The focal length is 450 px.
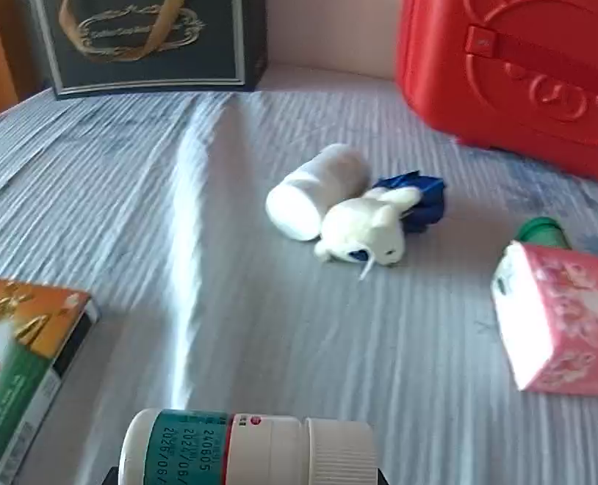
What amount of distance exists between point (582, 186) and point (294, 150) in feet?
1.07

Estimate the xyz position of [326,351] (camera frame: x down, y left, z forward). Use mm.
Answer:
(61, -16, 251)

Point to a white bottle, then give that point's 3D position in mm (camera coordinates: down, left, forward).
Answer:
(313,191), at (-34, -10, 300)

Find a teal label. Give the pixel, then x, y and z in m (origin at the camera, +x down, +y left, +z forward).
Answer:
(188, 467), at (0.048, 0.023, 0.086)

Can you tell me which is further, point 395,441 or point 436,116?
point 436,116

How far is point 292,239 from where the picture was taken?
0.32 meters

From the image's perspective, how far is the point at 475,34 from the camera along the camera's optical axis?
370 millimetres

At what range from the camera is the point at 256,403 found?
22.3 centimetres

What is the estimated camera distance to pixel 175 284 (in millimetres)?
285

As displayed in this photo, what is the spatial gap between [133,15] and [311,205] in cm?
36.6

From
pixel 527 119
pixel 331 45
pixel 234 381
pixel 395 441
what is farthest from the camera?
pixel 331 45

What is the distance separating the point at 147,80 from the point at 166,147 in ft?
0.55

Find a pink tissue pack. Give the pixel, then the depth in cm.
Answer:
(585, 321), 21.7 cm

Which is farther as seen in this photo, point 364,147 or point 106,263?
point 364,147

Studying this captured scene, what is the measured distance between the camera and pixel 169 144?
17.00 inches

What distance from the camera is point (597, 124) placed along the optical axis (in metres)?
0.39

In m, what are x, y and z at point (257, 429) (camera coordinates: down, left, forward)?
(0.042, 0.009, 0.097)

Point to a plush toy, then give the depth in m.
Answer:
(365, 224), 0.273 m

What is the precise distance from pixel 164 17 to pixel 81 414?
44.4cm

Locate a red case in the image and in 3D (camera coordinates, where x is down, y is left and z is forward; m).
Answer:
(534, 49), at (-0.197, -0.223, 0.365)

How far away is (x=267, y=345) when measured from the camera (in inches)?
9.89

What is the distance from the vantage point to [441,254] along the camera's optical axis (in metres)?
0.33

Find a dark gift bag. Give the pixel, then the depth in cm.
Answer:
[151, 35], 48.1 cm
